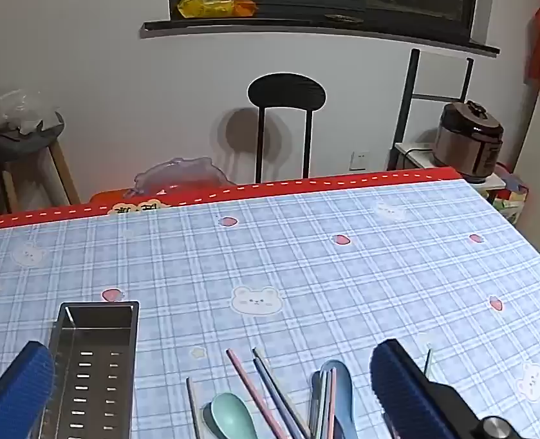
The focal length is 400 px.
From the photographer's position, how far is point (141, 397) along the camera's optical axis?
1.231 feet

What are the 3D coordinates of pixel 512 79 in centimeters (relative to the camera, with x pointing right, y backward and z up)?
(129.1, -170.7, 72.9)

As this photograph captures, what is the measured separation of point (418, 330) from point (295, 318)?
0.17m

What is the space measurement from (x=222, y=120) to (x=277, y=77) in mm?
302

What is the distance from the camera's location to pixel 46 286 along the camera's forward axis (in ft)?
1.57

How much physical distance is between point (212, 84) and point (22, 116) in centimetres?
64.9

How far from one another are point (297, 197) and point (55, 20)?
0.97 metres

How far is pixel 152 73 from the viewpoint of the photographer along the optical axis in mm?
1216

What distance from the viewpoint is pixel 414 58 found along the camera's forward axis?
147.6 cm

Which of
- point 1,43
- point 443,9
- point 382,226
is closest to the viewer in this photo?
point 382,226

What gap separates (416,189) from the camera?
0.77m

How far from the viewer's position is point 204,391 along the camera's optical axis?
39.3 centimetres

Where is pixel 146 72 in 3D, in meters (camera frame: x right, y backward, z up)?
(-0.396, -1.207, 0.493)

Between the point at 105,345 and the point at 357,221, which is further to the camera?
the point at 357,221

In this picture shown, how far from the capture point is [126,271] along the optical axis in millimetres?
523

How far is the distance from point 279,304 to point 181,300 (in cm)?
12.6

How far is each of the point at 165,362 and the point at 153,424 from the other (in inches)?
3.13

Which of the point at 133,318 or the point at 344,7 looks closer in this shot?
the point at 133,318

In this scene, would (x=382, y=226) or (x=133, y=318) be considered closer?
(x=133, y=318)

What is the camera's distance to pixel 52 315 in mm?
443

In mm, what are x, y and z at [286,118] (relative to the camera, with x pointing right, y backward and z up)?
(65, -1446, 376)

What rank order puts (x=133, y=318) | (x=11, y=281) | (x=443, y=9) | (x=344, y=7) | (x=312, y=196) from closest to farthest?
(x=133, y=318)
(x=11, y=281)
(x=312, y=196)
(x=344, y=7)
(x=443, y=9)

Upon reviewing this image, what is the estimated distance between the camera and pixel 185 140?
4.581 ft
